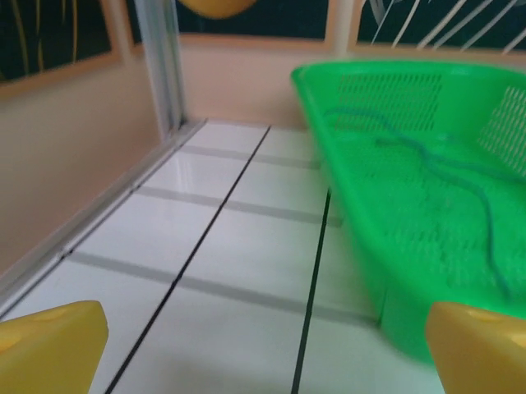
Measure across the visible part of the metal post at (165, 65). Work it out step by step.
Actual size ≈ 5.0 cm
Endpoints: (147, 69), (179, 63)
Apparent size = √((179 - 147)² + (69 - 63)²) = 33 px
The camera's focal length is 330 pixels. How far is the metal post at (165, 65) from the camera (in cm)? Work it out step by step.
Distance = focal length · actual size / apparent size = 330 · 5.0 / 33 = 50.0 cm
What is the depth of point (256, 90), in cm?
49.5
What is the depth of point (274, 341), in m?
0.203
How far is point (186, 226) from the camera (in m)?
0.297
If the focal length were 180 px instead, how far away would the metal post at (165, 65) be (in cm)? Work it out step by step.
Distance = focal length · actual size / apparent size = 180 · 5.0 / 33 = 27.3 cm
